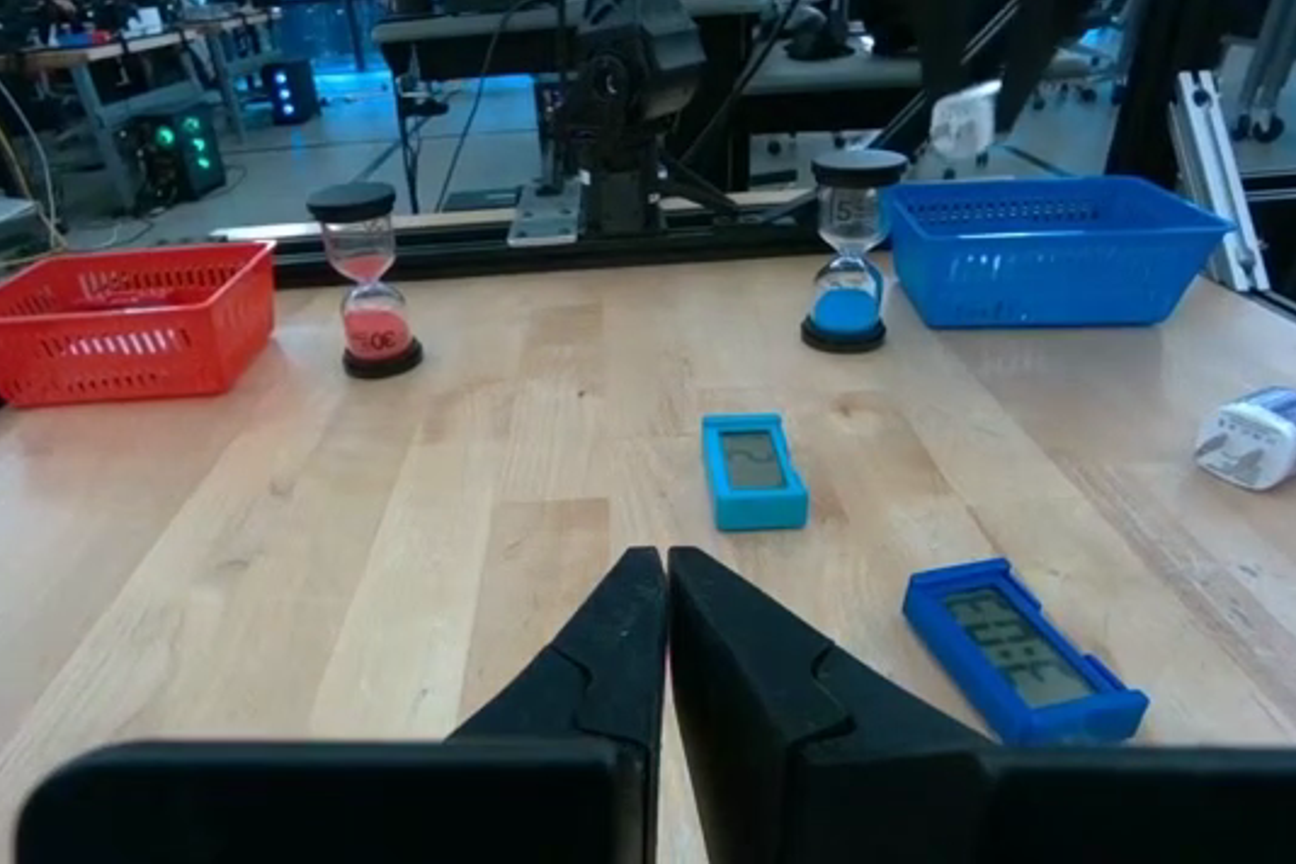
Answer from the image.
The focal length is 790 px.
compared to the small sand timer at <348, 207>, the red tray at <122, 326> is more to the left in this shot.
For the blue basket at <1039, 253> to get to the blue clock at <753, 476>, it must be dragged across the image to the left.
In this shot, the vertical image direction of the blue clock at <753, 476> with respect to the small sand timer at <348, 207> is down.
